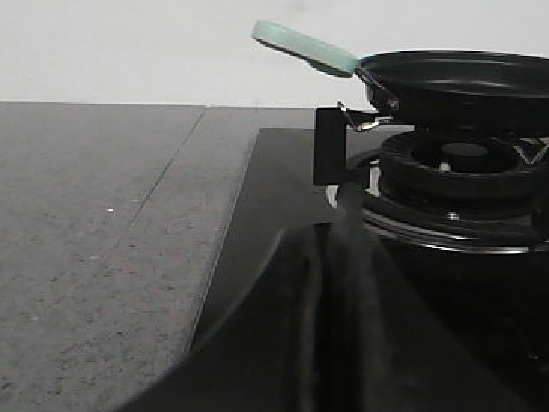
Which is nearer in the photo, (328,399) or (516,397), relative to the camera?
(516,397)

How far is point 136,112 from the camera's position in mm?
725

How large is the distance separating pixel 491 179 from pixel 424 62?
5.39 inches

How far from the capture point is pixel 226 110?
72.8 cm

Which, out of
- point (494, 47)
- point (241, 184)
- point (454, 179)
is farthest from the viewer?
point (494, 47)

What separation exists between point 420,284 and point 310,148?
0.798 feet

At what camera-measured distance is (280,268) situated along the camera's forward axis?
105 millimetres

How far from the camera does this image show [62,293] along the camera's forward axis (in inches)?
14.97

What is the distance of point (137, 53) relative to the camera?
2.417 ft

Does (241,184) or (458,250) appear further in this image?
(241,184)

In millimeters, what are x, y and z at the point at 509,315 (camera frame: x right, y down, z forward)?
(108, 50, 342)

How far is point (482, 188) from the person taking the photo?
420mm

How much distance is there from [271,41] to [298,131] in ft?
0.841

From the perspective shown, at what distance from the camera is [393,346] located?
0.259 feet

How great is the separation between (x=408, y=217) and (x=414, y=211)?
0.044 ft

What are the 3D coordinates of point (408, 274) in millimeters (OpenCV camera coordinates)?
(69, 35, 380)

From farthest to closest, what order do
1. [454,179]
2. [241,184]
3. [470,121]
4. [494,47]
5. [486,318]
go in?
[494,47], [241,184], [454,179], [470,121], [486,318]

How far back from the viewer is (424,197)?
436mm

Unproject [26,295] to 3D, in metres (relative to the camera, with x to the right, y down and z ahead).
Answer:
(-0.120, 0.042, 0.380)

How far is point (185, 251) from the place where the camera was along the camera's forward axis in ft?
1.385

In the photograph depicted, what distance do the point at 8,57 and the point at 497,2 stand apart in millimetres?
487

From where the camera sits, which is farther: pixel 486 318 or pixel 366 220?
pixel 366 220
